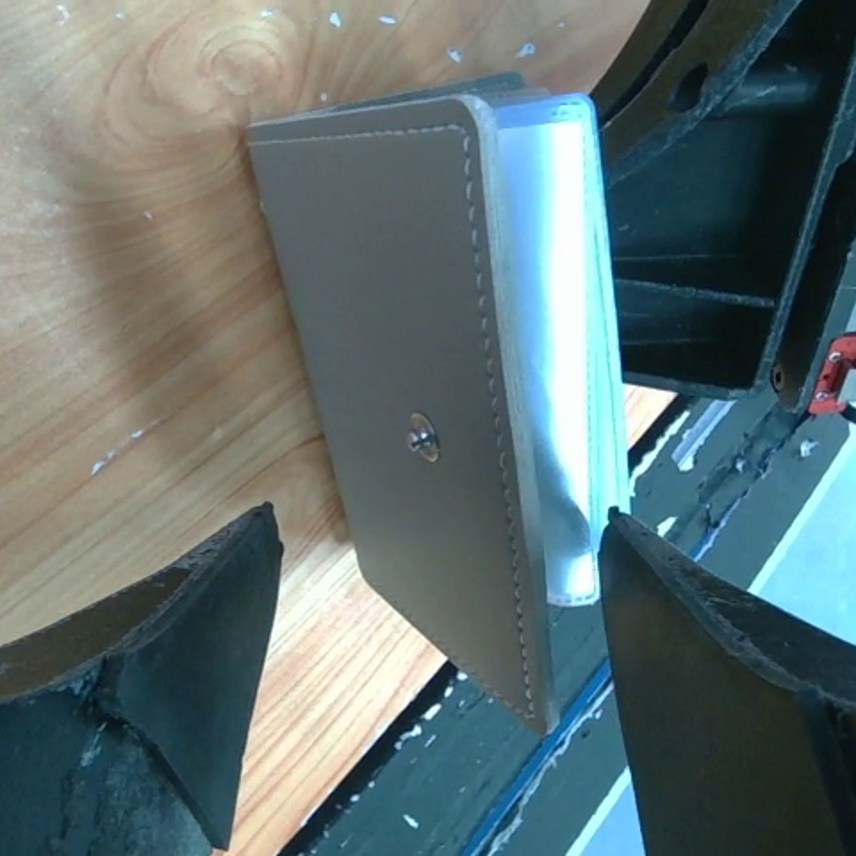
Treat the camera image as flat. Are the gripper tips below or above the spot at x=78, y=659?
Above
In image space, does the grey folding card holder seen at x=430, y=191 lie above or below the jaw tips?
Above
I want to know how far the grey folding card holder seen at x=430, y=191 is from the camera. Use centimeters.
Around 11.7 centimeters
